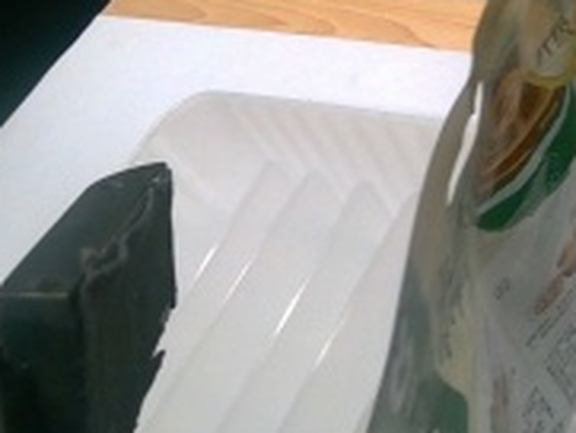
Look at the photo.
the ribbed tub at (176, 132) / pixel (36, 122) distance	28.0 centimetres.
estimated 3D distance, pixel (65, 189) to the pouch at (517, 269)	38.7 centimetres.
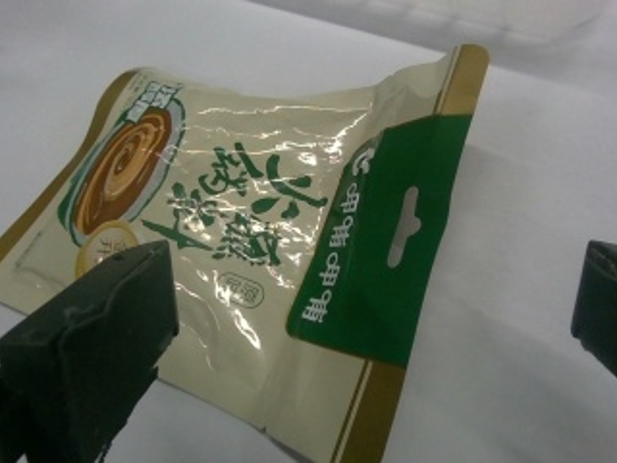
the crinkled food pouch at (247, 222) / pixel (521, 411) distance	10.4 centimetres.
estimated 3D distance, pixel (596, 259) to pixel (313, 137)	11.0 centimetres.
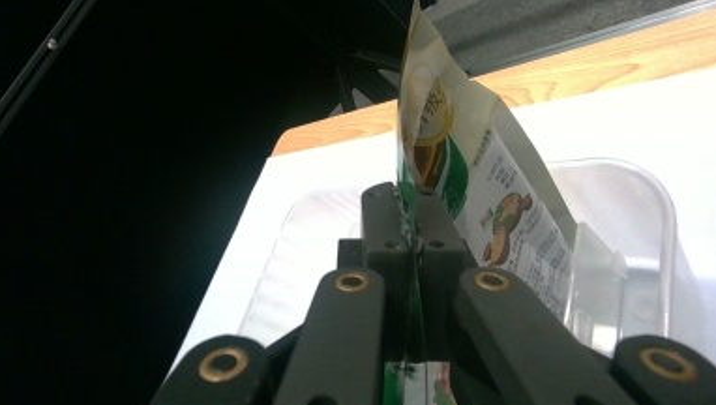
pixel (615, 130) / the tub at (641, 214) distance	11.4 centimetres.
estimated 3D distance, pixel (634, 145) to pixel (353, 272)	23.1 centimetres.
